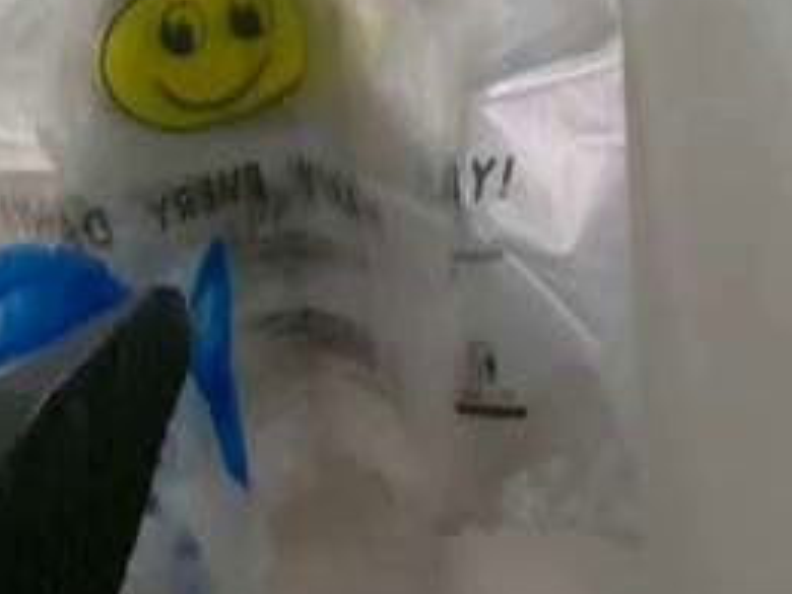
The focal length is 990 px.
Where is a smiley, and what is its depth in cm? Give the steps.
Location: (202, 50)
Opposite edges: (102, 77), (301, 11)
Size in the image = √((301 - 102)² + (77 - 11)²) = 210 px
Physical size ≈ 9.5 cm
Depth = focal length × physical size / size in the image = 990 × 9.5 / 210 = 44.8 cm
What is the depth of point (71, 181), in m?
0.462
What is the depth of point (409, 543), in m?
0.596
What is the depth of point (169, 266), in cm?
47.5
